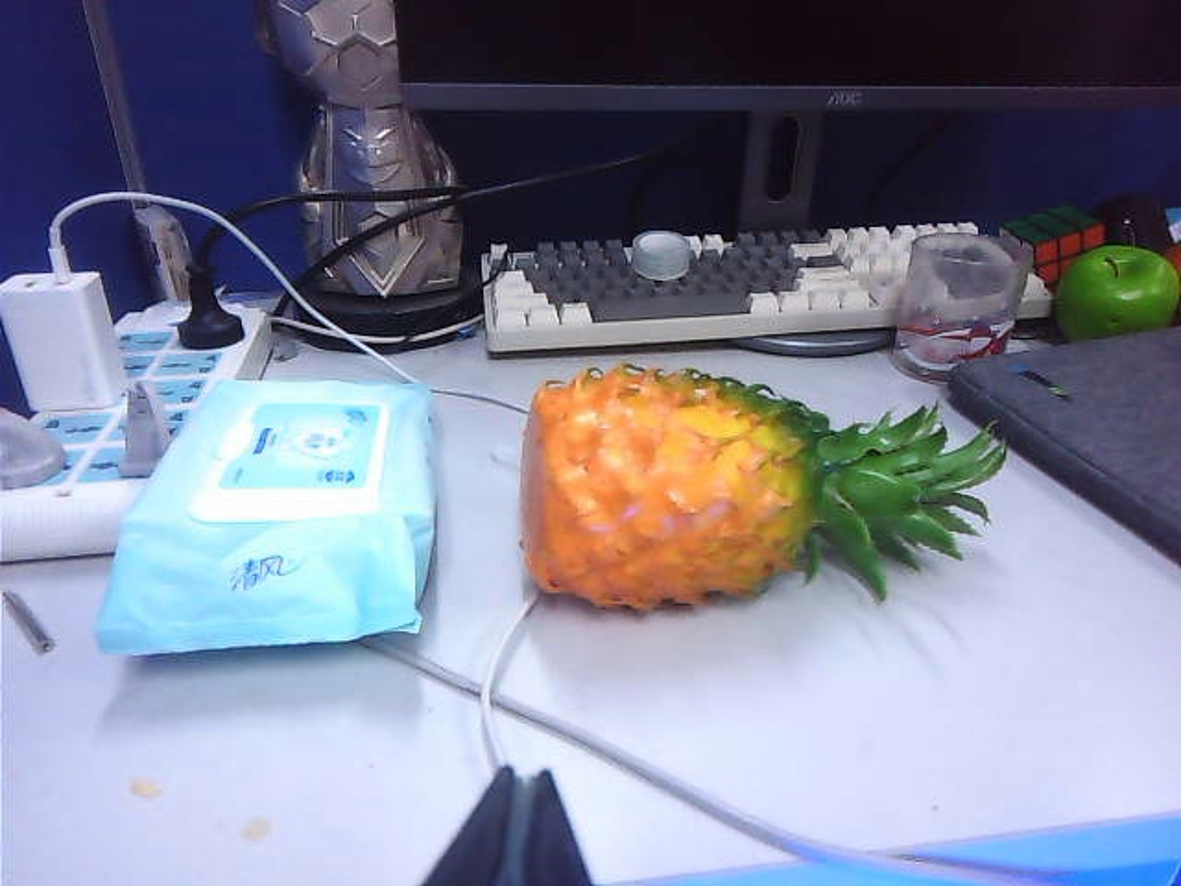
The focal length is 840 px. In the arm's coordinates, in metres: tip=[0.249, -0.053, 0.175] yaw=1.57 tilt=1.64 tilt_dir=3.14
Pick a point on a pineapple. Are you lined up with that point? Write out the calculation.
Pineapple: pixel (674, 484)
Spot straight below the gripper: below the picture
Gap right in the picture ≈ 0.031 m
Gap up in the picture ≈ 0.214 m
Picture right, in the arm's axes = (cos(yaw), sin(yaw)) = (cos(1.57), sin(1.57)) = (0.001, 1.000)
Picture up, in the arm's axes = (-sin(yaw), cos(yaw)) = (-1.000, 0.001)
Move = gap right * picture right + gap up * picture up = 0.031 * (0.001, 1.000) + 0.214 * (-1.000, 0.001) = (-0.214, 0.031) m
Goal = tip + move = (0.249, -0.053) + (-0.214, 0.031) = (0.035, -0.022) m
Length of the move = sqrt((-0.214)^2 + 0.031^2) = 0.216 m
Lined up (within 0.02 m)? 0.216 >= 0.02, so no
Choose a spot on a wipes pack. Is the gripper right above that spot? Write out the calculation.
Wipes pack: pixel (274, 519)
Spot straight below the gripper: below the picture
Gap right in the picture ≈ -0.129 m
Gap up in the picture ≈ 0.221 m
Picture right, in the arm's axes = (cos(yaw), sin(yaw)) = (cos(1.57), sin(1.57)) = (0.001, 1.000)
Picture up, in the arm's axes = (-sin(yaw), cos(yaw)) = (-1.000, 0.001)
Move = gap right * picture right + gap up * picture up = -0.129 * (0.001, 1.000) + 0.221 * (-1.000, 0.001) = (-0.221, -0.129) m
Goal = tip + move = (0.249, -0.053) + (-0.221, -0.129) = (0.028, -0.182) m
Length of the move = sqrt((-0.221)^2 + (-0.129)^2) = 0.256 m
Lined up (within 0.02 m)? 0.256 >= 0.02, so no
